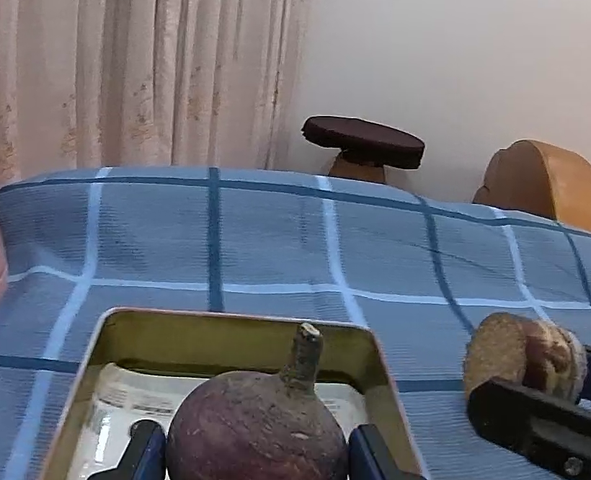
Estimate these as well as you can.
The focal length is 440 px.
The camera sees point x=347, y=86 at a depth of two hundred fifty-three centimetres.
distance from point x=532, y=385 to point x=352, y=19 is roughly two hundred sixty-six centimetres
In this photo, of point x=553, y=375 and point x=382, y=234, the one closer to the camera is point x=553, y=375.
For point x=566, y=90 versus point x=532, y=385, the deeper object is point x=566, y=90.
